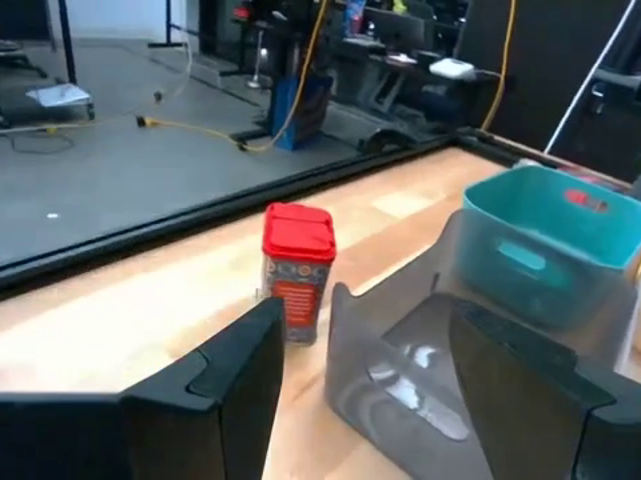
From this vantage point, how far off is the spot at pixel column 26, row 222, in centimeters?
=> Around 193.5 centimeters
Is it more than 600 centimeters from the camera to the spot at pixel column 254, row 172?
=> No
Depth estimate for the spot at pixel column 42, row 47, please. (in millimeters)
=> Around 3868 millimeters
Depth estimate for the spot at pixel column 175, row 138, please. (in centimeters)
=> Around 306.3 centimeters
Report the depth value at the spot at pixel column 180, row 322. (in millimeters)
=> Around 318 millimeters
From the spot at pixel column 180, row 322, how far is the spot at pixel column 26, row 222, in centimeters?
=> Around 203.9 centimeters
